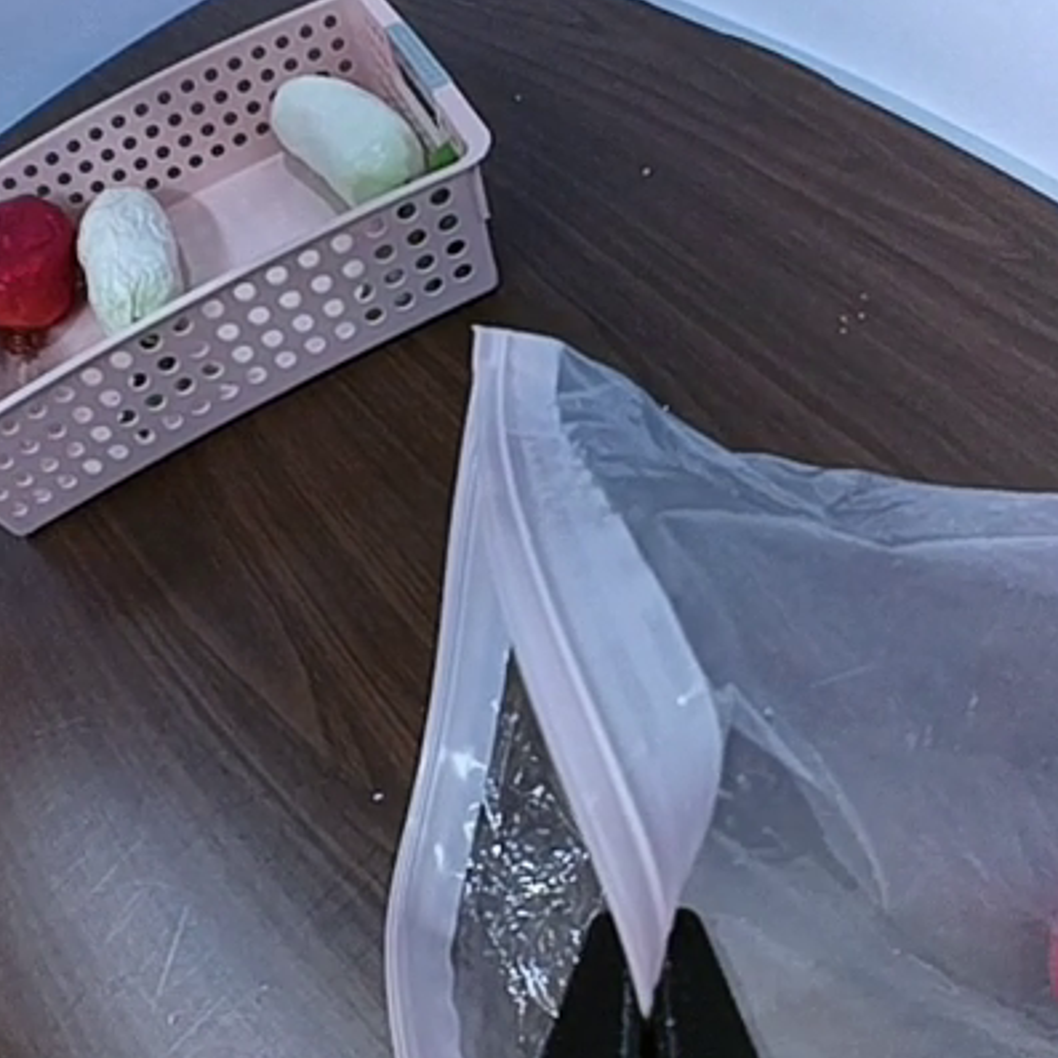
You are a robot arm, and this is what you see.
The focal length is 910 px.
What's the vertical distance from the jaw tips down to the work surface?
I'd estimate 198 millimeters.

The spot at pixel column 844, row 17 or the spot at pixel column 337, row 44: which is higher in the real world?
The spot at pixel column 337, row 44 is higher.

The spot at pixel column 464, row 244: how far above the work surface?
It's 39 millimeters up.

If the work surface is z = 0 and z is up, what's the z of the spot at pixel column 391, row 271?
It's 45 millimeters up.

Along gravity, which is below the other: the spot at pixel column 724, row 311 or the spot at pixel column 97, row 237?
It's the spot at pixel column 724, row 311.

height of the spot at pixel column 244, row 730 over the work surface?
It's 0 millimeters up.

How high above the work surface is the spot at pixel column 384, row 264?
Its height is 50 millimeters.

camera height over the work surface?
It's 305 millimeters up.

